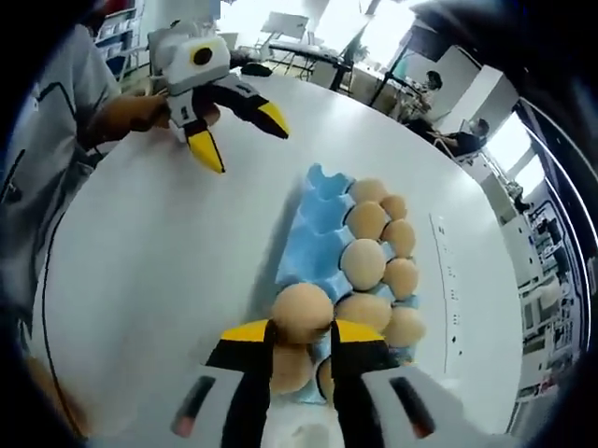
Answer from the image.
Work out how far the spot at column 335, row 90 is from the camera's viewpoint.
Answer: 711 mm.
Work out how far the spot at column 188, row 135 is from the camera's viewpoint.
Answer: 152 mm.
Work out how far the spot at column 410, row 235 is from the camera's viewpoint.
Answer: 192 mm.
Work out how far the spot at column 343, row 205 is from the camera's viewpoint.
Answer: 205 mm.
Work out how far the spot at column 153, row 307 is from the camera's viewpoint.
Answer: 128 mm.
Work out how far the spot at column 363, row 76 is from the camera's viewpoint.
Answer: 1512 mm.
